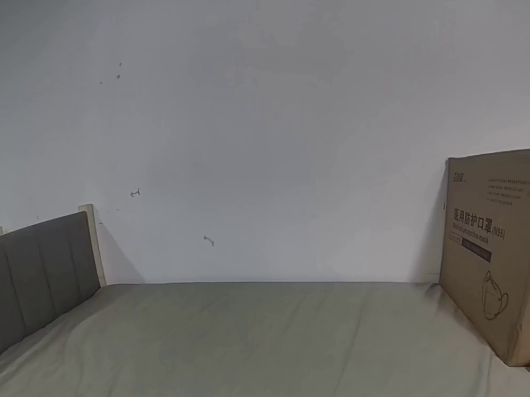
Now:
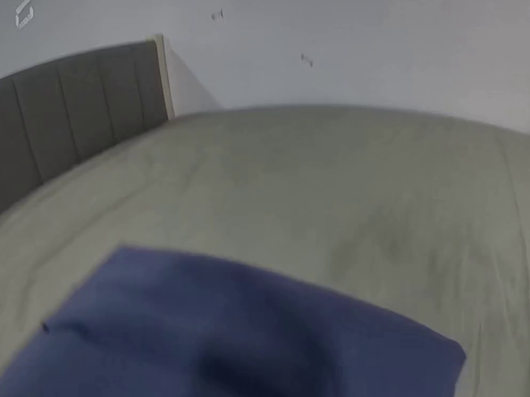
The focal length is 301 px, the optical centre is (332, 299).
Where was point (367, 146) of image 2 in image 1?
[234, 360]
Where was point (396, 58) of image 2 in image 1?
[282, 235]
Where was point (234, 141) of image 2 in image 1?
[142, 351]
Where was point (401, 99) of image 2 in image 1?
[290, 271]
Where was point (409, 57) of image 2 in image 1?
[293, 233]
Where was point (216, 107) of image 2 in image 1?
[140, 279]
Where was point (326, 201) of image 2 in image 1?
out of view
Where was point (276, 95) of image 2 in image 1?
[187, 272]
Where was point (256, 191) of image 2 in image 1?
out of view
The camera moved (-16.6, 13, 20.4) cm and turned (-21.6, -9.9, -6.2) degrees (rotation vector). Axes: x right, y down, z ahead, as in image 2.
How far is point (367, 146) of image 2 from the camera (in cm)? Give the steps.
Same point in image 1: (234, 360)
Lens distortion: too large to triangulate
Depth ≈ 47.6 cm
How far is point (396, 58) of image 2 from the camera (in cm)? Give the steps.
Same point in image 1: (282, 235)
Lens distortion: too large to triangulate
Depth ≈ 76.6 cm
